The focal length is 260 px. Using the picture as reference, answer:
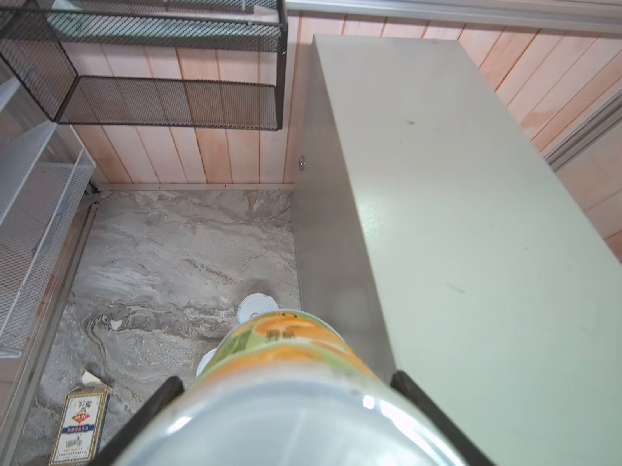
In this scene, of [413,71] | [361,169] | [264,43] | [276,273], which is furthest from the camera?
[276,273]

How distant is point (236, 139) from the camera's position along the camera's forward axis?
586 mm

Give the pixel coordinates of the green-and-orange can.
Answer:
[286, 346]

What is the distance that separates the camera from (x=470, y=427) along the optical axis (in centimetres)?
15.6

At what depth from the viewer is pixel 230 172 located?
657 millimetres

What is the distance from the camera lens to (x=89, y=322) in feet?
1.468

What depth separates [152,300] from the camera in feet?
1.591

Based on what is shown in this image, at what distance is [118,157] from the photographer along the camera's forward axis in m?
0.573

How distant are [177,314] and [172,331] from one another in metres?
0.030

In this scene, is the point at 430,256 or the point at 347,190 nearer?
the point at 430,256

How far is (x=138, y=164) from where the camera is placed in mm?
596

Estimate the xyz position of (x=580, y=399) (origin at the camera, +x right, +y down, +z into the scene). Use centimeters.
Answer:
(16.5, 9.6, 17.6)

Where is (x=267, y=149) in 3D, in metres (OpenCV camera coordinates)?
(-0.107, -0.184, 0.618)

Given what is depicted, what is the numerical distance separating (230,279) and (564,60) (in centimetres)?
76.9

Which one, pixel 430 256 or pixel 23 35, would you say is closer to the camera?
pixel 430 256

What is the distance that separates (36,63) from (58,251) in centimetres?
24.8

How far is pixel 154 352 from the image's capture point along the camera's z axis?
44.2 centimetres

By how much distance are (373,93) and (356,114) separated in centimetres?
4.6
